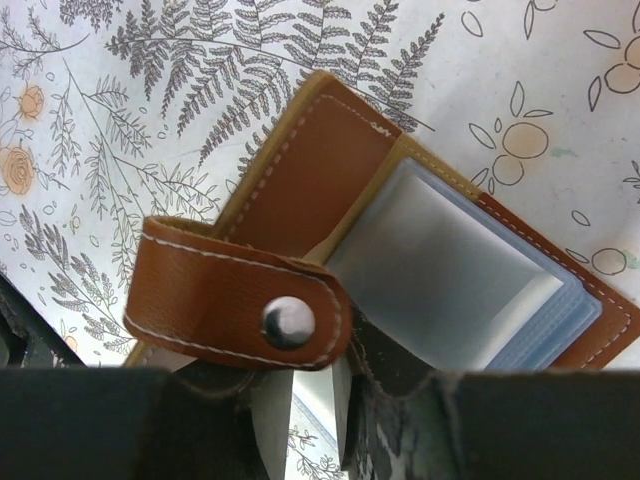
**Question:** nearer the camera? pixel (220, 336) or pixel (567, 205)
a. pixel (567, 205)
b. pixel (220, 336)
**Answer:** b

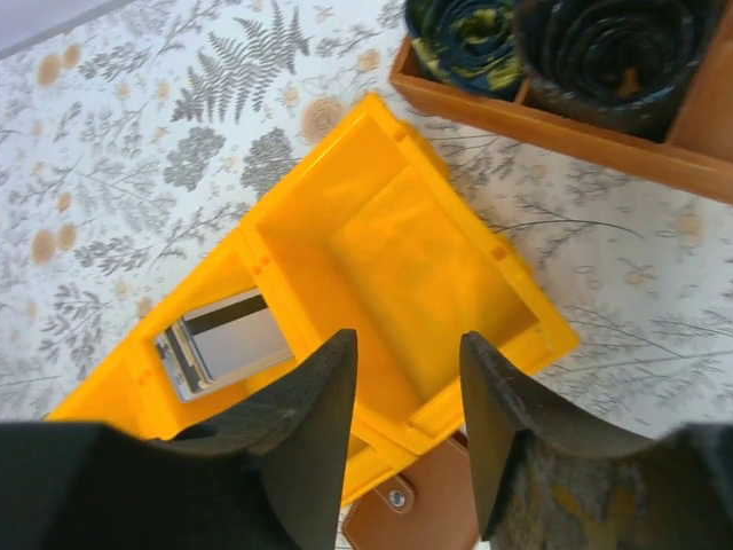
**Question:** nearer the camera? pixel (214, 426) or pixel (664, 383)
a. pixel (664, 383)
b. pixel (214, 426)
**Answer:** b

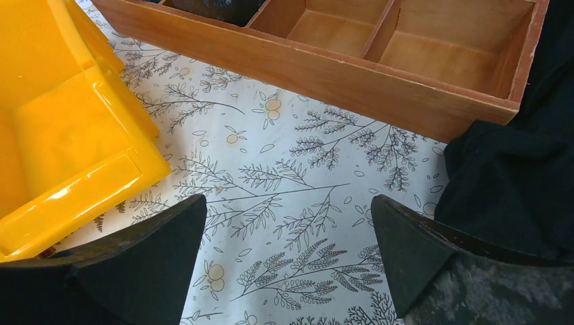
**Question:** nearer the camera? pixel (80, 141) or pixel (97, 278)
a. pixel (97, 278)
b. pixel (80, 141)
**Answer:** a

